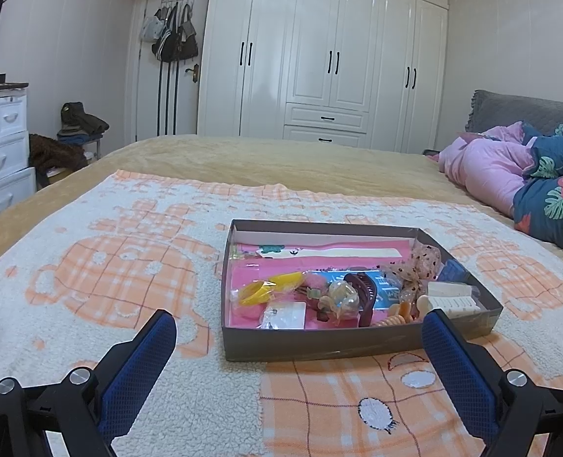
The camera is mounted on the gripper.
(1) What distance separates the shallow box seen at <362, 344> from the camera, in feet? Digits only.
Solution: 0.8
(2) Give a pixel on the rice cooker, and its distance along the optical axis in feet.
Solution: rice cooker not visible
